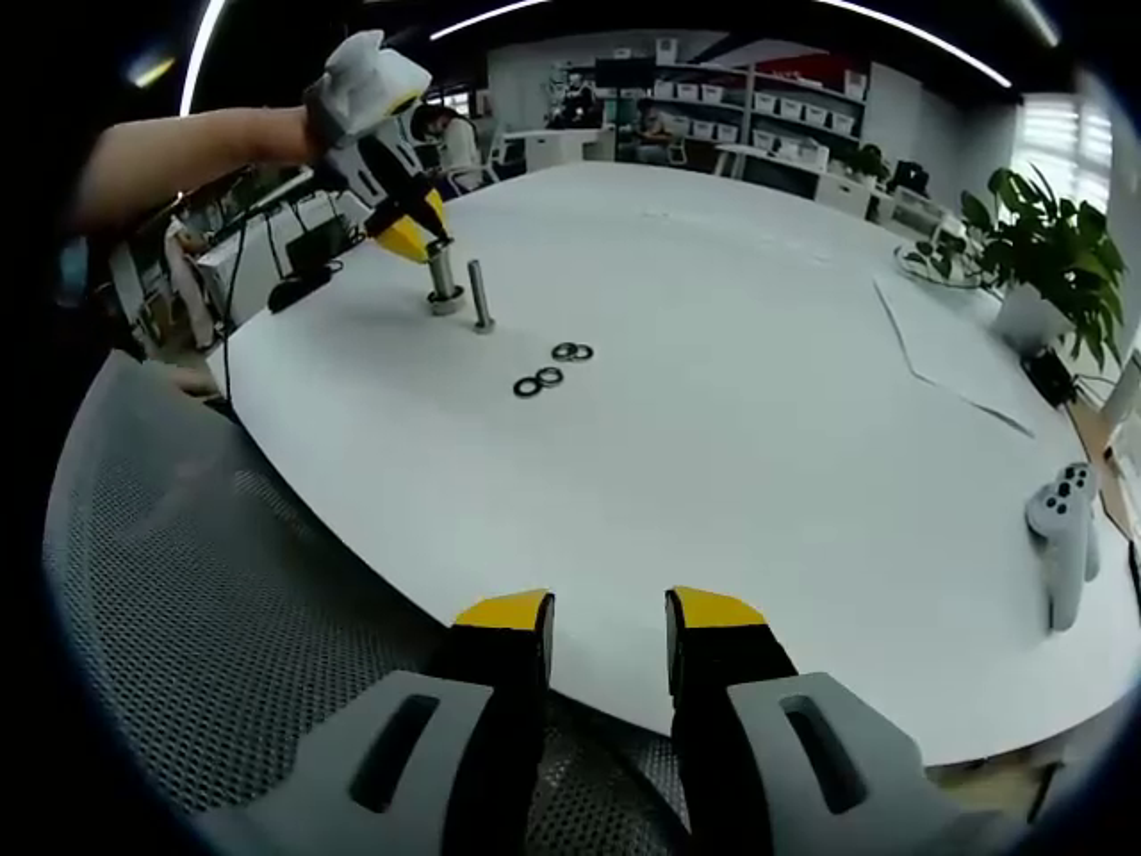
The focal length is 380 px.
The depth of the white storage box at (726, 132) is 145.6 inches.
